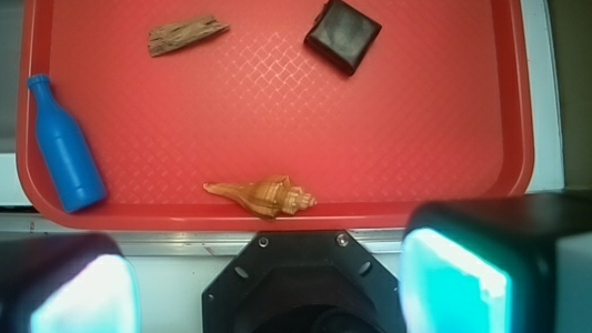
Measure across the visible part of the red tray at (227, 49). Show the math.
Actual size ~ 43.2 cm
Edges: (21, 49), (524, 49)
Size in the image = 524 - 21 = 503 px
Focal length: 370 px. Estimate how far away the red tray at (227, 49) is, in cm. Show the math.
Depth = focal length * actual size / size in the image = 370 * 43.2 / 503 = 31.8 cm
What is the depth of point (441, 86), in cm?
31.7
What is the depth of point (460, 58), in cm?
32.0
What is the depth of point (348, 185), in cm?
30.5
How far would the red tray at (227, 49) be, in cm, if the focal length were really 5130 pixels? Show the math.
Depth = focal length * actual size / size in the image = 5130 * 43.2 / 503 = 440.6 cm
